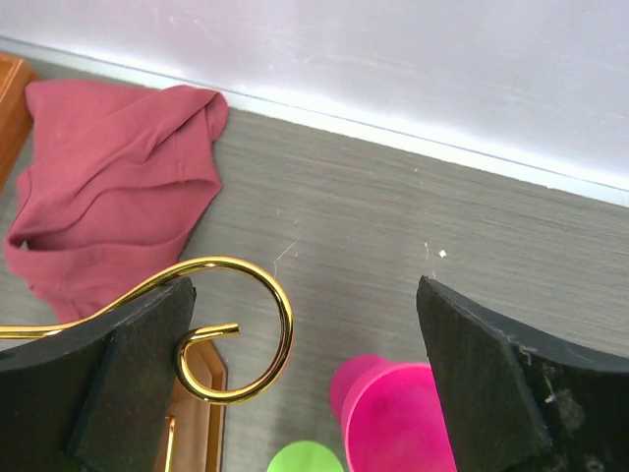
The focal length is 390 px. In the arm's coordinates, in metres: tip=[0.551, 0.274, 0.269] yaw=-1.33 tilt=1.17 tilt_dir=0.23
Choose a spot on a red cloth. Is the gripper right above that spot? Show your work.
Red cloth: pixel (121, 181)
Going straight down, the gripper lands at: (296, 331)
Error right in the image ≈ -0.176 m
Error up in the image ≈ 0.141 m
Image right, in the arm's axes = (cos(yaw), sin(yaw)) = (cos(-1.33), sin(-1.33)) = (0.238, -0.971)
Image up, in the arm's axes = (-sin(yaw), cos(yaw)) = (0.971, 0.238)
Move = error right * image right + error up * image up = -0.176 * (0.238, -0.971) + 0.141 * (0.971, 0.238) = (0.095, 0.204) m
New position = tip + move = (0.551, 0.274) + (0.095, 0.204) = (0.646, 0.478) m
Length of the move = sqrt(0.095^2 + 0.204^2) = 0.225 m
Lined up (within 0.02 m)? 0.225 >= 0.02, so no
